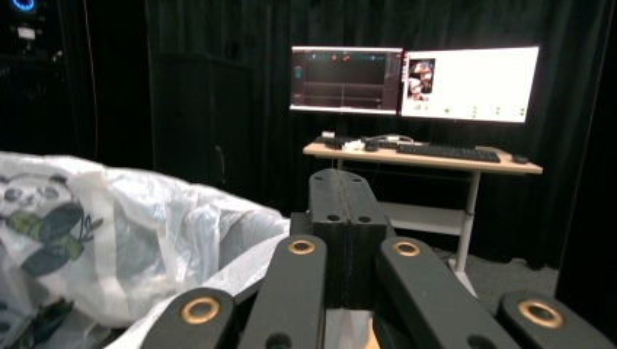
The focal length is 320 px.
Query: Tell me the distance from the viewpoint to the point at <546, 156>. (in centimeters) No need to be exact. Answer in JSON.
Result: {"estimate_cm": 178}
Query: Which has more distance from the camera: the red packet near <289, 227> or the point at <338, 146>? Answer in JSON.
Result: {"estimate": null}
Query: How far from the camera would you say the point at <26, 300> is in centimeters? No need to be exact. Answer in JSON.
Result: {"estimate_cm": 20}
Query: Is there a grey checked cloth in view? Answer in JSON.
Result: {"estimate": false}
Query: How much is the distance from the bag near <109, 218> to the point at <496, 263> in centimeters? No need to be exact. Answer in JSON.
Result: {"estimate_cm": 221}
